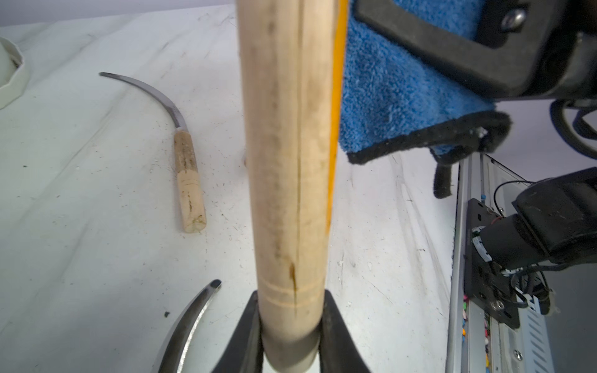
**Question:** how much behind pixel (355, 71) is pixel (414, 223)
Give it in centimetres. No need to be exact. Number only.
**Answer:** 23

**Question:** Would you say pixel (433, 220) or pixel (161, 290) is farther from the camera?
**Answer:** pixel (433, 220)

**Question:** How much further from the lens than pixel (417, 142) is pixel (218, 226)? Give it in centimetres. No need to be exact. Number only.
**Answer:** 13

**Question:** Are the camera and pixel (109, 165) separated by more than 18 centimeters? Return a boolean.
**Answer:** true

